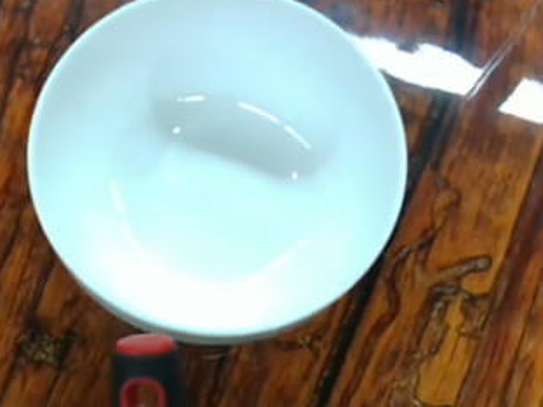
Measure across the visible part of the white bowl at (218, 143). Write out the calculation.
Actual size ~ 15.4 cm
Opposite edges: (75, 277), (356, 47)
Size in the image = sqrt((356 - 75)**2 + (277 - 47)**2) = 363 px
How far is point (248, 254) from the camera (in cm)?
37.6
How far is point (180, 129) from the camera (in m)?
0.385
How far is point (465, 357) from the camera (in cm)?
37.8
